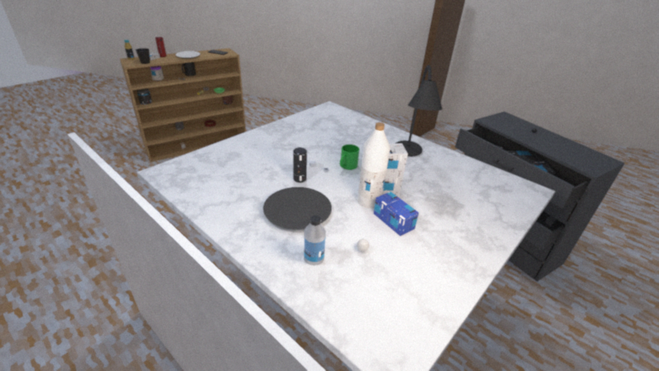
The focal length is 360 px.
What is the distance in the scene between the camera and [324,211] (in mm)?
1257

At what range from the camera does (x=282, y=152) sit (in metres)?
1.600

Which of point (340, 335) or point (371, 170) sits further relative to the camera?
point (371, 170)

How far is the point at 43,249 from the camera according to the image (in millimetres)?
2040

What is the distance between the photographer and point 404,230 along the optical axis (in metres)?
1.185

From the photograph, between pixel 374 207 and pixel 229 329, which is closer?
pixel 229 329

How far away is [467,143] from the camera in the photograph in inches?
78.91

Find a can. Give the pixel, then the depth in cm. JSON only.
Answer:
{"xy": [299, 164], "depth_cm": 136.1}

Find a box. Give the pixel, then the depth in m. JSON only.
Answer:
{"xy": [396, 213], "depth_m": 1.172}

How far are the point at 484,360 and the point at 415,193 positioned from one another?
0.877m

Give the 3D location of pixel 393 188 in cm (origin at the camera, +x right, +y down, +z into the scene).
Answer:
(23.8, 1.2, 133.5)

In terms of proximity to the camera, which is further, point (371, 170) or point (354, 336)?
point (371, 170)

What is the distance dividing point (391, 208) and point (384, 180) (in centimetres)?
12.0

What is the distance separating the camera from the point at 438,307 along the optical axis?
96.8 centimetres

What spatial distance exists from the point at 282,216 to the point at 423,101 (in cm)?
62.4

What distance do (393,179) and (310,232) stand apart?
0.443 metres

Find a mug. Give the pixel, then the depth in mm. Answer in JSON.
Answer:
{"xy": [349, 158], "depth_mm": 1478}

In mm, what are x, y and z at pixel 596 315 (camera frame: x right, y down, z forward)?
(1382, 671, 1863)

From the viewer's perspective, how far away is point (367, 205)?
1.300 meters

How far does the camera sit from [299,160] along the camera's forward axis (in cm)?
135.2
